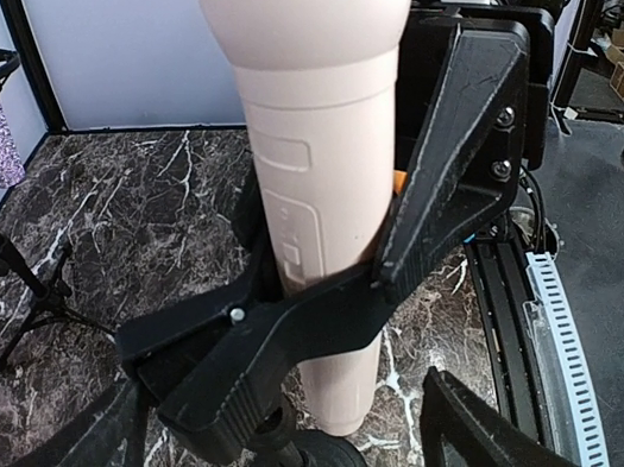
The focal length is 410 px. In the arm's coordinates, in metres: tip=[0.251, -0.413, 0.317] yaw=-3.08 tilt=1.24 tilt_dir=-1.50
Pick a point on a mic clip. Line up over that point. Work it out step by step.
Mic clip: pixel (262, 338)
Going straight down, the gripper lands at: (283, 399)
Gap right in the image ~ -0.003 m
Gap up in the image ~ 0.009 m
Image right, in the arm's axes = (cos(yaw), sin(yaw)) = (cos(-3.08), sin(-3.08)) = (-0.998, -0.062)
Image up, in the arm's axes = (-sin(yaw), cos(yaw)) = (0.062, -0.998)
Move = gap right * image right + gap up * image up = -0.003 * (-0.998, -0.062) + 0.009 * (0.062, -0.998) = (0.004, -0.009) m
Goal = tip + move = (0.251, -0.413) + (0.004, -0.009) = (0.255, -0.422) m
Distance to move = sqrt(0.004**2 + (-0.009)**2) = 0.010 m
Already lined up (within 0.02 m)? 0.010 < 0.02, so yes
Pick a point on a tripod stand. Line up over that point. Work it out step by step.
Tripod stand: pixel (38, 290)
Going straight down, the gripper lands at: (283, 399)
Gap right in the image ~ -0.266 m
Gap up in the image ~ 0.168 m
Image right, in the arm's axes = (cos(yaw), sin(yaw)) = (cos(-3.08), sin(-3.08)) = (-0.998, -0.062)
Image up, in the arm's axes = (-sin(yaw), cos(yaw)) = (0.062, -0.998)
Move = gap right * image right + gap up * image up = -0.266 * (-0.998, -0.062) + 0.168 * (0.062, -0.998) = (0.276, -0.151) m
Goal = tip + move = (0.251, -0.413) + (0.276, -0.151) = (0.527, -0.564) m
Distance to move = sqrt(0.276**2 + (-0.151)**2) = 0.315 m
Already lined up (within 0.02 m)? 0.315 >= 0.02, so no
